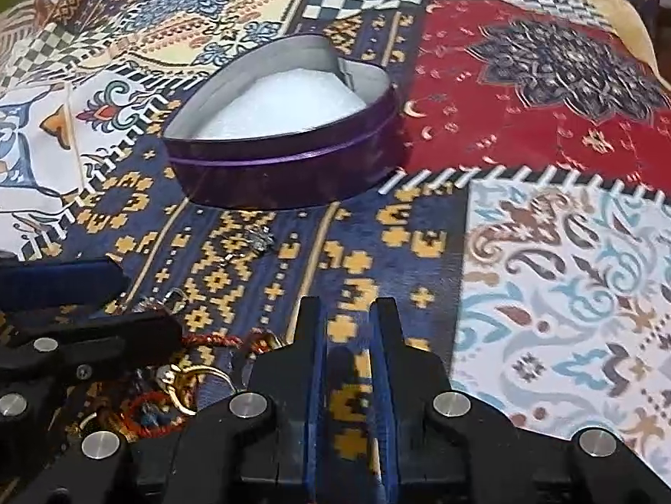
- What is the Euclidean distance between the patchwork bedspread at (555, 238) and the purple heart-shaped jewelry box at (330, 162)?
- 8.6 centimetres
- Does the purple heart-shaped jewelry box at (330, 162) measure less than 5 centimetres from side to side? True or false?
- false
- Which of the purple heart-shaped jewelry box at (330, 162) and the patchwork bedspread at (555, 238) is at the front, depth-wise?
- the patchwork bedspread
